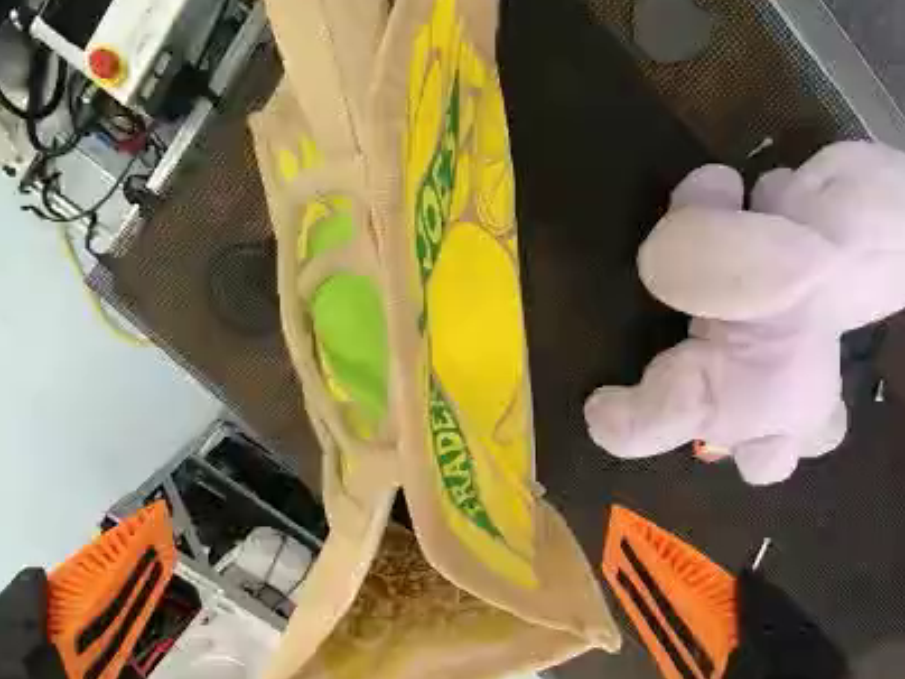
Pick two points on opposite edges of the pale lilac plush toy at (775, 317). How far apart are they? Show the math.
Actual span ≈ 17.8 cm
Opposite edges: (660, 223), (838, 369)
Span in pixels = sqrt((838 - 660)^2 + (369 - 223)^2) = 230 px
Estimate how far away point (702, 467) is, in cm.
58.1
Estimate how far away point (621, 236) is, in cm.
51.8
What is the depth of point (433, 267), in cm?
36.1
